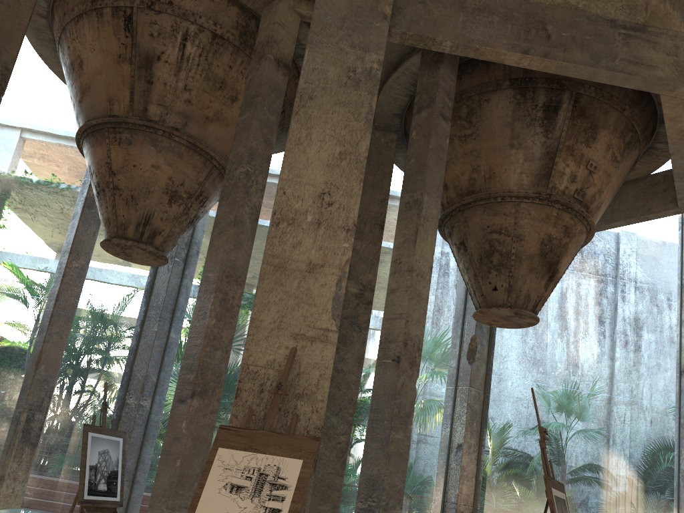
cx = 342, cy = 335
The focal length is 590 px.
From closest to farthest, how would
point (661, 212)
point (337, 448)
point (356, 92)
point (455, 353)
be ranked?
point (356, 92), point (337, 448), point (661, 212), point (455, 353)

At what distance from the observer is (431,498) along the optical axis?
132 ft

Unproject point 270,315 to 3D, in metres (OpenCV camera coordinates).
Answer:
(-0.50, -0.14, 4.12)

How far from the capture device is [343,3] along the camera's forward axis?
15.7ft

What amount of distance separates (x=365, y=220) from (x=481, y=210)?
1.73 meters

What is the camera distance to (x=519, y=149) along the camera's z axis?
681cm

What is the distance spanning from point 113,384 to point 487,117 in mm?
39488

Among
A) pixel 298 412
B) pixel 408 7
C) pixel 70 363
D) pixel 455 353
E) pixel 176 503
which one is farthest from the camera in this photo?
pixel 455 353

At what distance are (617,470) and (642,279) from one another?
16622 millimetres

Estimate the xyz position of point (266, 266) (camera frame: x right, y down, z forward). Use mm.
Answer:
(-537, -498, 4198)

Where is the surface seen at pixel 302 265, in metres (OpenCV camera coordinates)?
(-0.29, -0.51, 4.22)

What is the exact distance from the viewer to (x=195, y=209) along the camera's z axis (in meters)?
7.33

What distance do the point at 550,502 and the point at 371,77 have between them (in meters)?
3.40

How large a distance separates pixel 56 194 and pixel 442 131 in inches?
1625

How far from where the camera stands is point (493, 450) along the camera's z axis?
4747 cm

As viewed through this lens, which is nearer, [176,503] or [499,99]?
[176,503]

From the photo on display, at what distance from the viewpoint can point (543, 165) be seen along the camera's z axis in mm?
6796

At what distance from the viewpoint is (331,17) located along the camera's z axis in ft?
15.6

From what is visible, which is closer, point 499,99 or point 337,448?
point 499,99

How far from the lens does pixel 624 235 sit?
1993 inches

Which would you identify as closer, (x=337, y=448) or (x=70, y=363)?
(x=337, y=448)

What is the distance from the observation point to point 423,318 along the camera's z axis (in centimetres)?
588

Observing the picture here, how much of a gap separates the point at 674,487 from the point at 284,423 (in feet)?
146
